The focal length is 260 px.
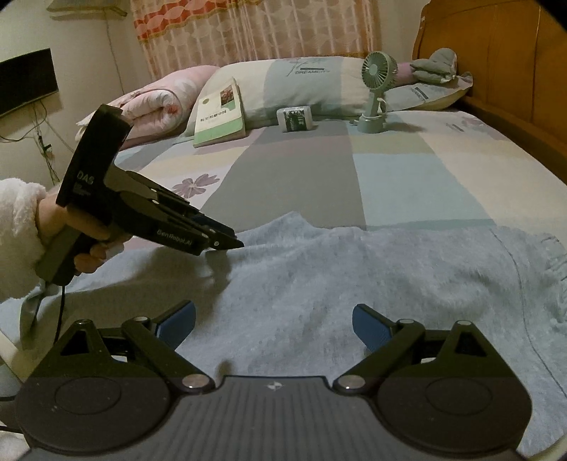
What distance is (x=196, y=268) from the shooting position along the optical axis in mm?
276

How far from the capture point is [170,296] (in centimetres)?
25.1

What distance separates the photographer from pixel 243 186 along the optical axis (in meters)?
0.435

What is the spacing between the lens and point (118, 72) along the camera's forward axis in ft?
6.406

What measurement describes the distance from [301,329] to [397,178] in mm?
289

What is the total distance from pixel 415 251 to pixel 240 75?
841 millimetres

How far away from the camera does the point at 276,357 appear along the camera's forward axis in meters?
0.182

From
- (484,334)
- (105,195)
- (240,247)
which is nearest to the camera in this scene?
(484,334)

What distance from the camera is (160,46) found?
1955 millimetres

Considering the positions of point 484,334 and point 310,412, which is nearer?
point 310,412

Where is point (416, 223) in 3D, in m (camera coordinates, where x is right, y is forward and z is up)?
(0.163, 0.273, 0.023)

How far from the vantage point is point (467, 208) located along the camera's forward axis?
275 millimetres

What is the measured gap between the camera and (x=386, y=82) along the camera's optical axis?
47.4 centimetres

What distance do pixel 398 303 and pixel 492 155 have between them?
47.3 centimetres

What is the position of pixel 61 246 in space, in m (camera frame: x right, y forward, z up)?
(-0.206, 0.190, -0.003)

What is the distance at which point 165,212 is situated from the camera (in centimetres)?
22.2

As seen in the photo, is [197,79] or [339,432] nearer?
[339,432]

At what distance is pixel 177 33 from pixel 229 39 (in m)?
0.576

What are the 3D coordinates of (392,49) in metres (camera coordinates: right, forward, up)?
(1.067, 1.753, 1.780)

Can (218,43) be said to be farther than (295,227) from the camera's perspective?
Yes

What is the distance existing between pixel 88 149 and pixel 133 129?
1.114 m

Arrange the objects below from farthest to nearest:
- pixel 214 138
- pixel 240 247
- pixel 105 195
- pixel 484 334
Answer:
pixel 214 138 > pixel 240 247 > pixel 105 195 > pixel 484 334

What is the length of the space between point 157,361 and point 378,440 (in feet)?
0.194
